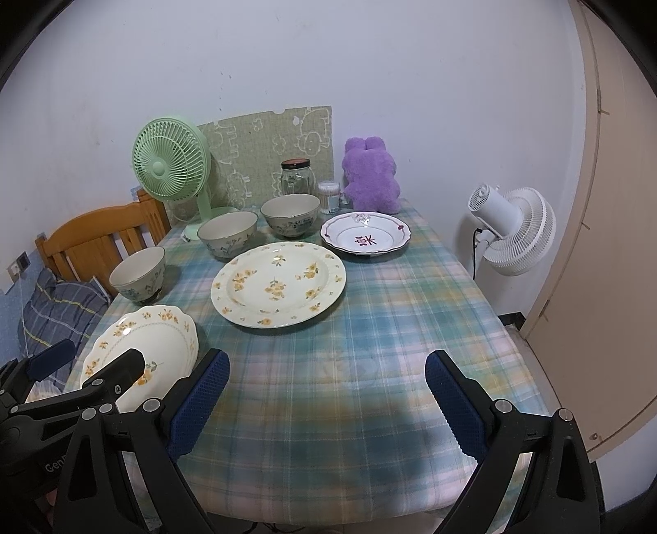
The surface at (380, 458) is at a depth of 19.2 centimetres.
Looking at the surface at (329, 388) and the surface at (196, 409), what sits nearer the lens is the surface at (196, 409).
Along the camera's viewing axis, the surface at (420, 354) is 28.6 centimetres out.
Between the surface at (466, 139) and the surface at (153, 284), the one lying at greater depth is the surface at (466, 139).
